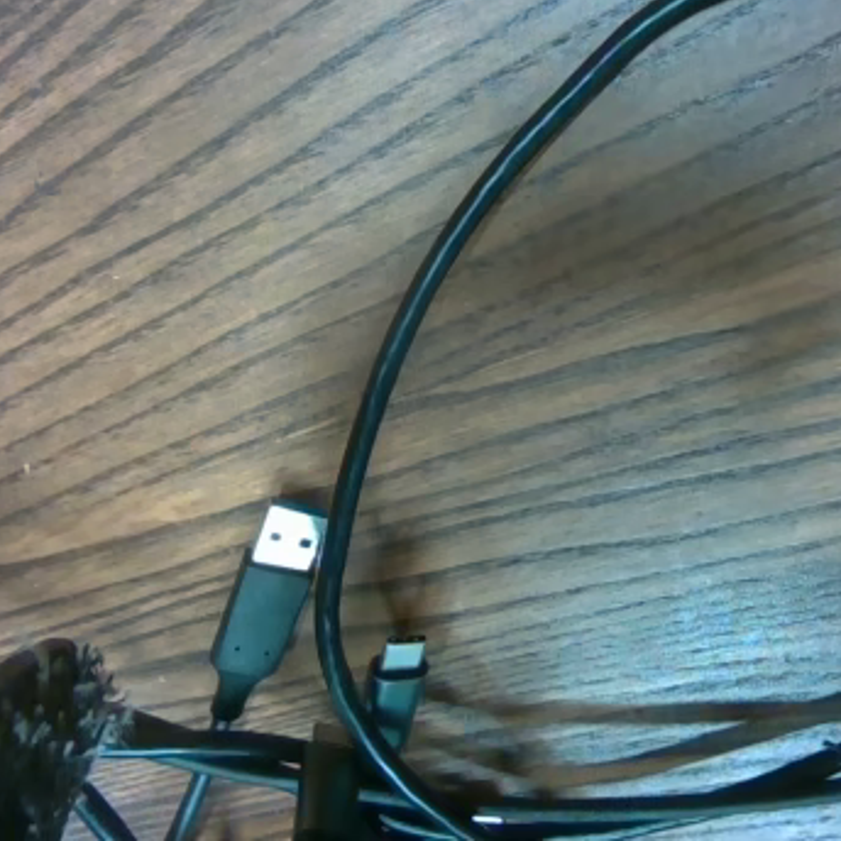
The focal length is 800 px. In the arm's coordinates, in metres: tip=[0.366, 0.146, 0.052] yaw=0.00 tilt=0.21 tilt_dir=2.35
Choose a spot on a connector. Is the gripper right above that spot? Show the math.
Connector: pixel (397, 671)
Spot straight below the gripper: (545, 494)
Error right in the image ≈ -0.028 m
Error up in the image ≈ -0.038 m
Image right, in the arm's axes = (cos(yaw), sin(yaw)) = (cos(0.00), sin(0.00)) = (1.000, 0.000)
Image up, in the arm's axes = (-sin(yaw), cos(yaw)) = (0.000, 1.000)
Move = error right × image right + error up × image up = -0.028 × (1.000, 0.000) + (-0.038) × (0.000, 1.000) = (-0.028, -0.038) m
New position = tip + move = (0.366, 0.146) + (-0.028, -0.038) = (0.338, 0.108) m
Length of the move = √((-0.028)² + (-0.038)²) = 0.047 m
Lined up (within 0.02 m)? 0.047 ≥ 0.02, so no
